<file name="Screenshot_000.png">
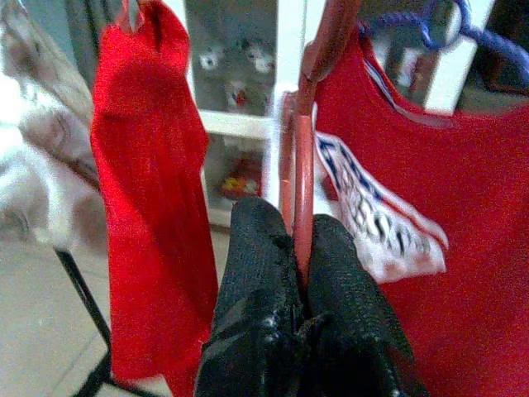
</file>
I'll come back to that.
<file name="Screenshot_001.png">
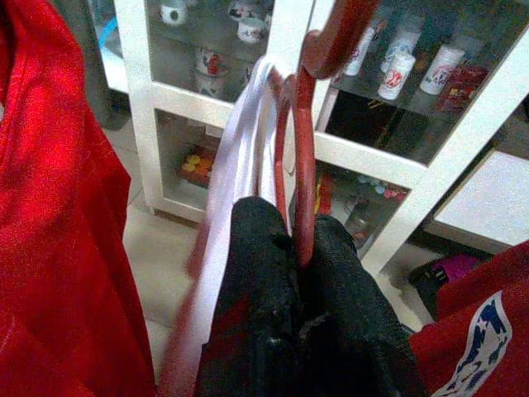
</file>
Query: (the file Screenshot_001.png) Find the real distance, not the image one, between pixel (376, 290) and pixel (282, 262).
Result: ~0.020 m
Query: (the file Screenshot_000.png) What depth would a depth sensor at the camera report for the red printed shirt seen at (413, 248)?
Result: ~0.284 m
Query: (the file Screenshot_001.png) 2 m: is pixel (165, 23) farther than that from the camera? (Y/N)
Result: N
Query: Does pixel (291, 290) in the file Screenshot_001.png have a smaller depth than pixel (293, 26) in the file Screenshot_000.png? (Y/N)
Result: Y
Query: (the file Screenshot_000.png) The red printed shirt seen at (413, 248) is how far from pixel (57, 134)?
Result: ~0.398 m
